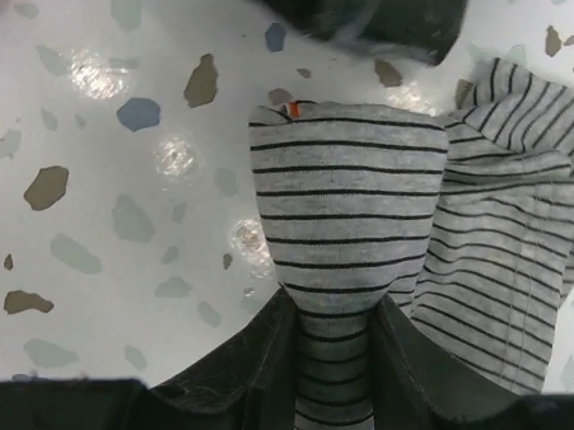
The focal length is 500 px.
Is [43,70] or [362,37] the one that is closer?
[362,37]

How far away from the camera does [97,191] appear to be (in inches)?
7.73

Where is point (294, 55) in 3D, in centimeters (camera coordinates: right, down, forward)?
(0.3, -5.7, 18.2)

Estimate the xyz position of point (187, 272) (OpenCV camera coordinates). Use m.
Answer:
(-0.038, 0.023, 0.198)

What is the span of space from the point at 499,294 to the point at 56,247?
167 millimetres

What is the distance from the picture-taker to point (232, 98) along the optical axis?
0.613 ft

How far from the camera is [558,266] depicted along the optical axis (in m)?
0.17

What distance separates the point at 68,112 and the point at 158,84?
1.38 inches

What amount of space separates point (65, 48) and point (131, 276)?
86 mm

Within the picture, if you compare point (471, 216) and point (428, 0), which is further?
point (471, 216)

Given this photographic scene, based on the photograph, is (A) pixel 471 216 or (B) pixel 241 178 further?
(B) pixel 241 178

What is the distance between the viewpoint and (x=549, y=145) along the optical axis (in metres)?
0.17

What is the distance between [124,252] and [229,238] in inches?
1.63

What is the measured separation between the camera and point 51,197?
0.650 feet

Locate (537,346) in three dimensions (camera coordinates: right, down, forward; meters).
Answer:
(0.091, 0.048, 0.172)

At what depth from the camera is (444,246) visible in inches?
6.74

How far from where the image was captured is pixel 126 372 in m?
0.21

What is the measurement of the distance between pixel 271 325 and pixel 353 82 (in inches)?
4.13

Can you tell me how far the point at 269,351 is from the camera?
95 mm

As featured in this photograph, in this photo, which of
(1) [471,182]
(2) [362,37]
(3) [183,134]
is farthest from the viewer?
(3) [183,134]

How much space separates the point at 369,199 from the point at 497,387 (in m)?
0.06

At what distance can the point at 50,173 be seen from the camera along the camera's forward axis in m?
0.20

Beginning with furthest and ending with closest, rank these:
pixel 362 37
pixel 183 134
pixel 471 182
pixel 183 134, pixel 471 182, pixel 362 37
